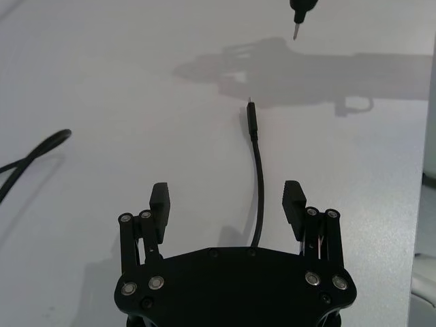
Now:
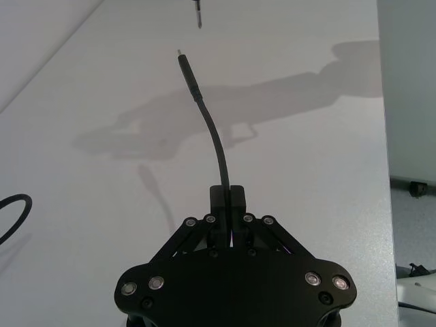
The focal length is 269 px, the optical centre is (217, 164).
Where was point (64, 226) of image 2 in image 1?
[72, 151]
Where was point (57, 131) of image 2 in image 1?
[69, 48]
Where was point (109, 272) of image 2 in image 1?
[118, 203]
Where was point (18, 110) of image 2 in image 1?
[24, 17]
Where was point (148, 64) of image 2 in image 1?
out of view
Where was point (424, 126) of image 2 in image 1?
out of view
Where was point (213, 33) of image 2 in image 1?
out of view
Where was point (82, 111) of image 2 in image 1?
[97, 30]
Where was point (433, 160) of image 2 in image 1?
out of view
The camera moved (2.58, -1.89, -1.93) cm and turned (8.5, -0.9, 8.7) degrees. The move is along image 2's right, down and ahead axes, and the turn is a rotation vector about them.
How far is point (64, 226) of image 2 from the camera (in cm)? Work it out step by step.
Match in image 1: (72, 151)
Lens distortion: small
Without the rotation = (72, 151) rotated by (-8.5, 0.9, -8.7) degrees = (79, 213)
Parallax in x = 79 − 64 = 15 px
Pixels from centre = 79 − 217 = -138 px
Depth = (focal length × move right − pixels from centre × move ahead) / parallax = (269 × 2.58 − (-138) × (-1.93)) / 15 = (694.02 − 266.34) / 15 = 427.68 / 15 = 28.5 cm
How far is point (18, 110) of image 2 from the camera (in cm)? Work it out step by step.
Match in image 1: (24, 17)
Lens distortion: small
Without the rotation = (24, 17) rotated by (-8.5, 0.9, -8.7) degrees = (25, 94)
Parallax in y = 94 − 110 = -16 px
Pixels from centre = 94 − 164 = -70 px
Depth = (focal length × move down − pixels from centre × move ahead) / parallax = (269 × (-1.89) − (-70) × (-1.93)) / (-16) = (-508.41 − 135.1) / (-16) = -643.51 / (-16) = 40.2 cm
